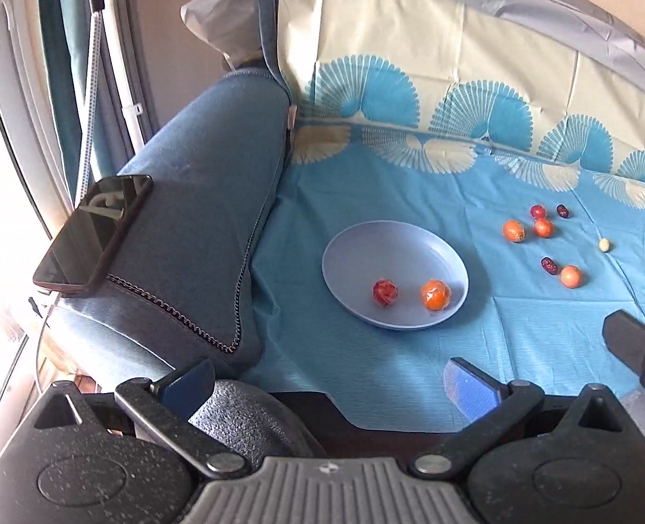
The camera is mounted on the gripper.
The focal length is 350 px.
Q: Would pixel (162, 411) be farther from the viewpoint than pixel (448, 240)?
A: no
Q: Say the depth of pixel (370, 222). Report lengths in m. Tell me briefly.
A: 0.528 metres or so.
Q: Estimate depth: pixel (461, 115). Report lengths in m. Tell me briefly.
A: Somewhere near 0.722 metres.
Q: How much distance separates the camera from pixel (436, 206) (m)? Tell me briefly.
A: The depth is 0.612 metres.
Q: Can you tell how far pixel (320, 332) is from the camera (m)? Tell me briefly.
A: Roughly 0.410 metres from the viewpoint.
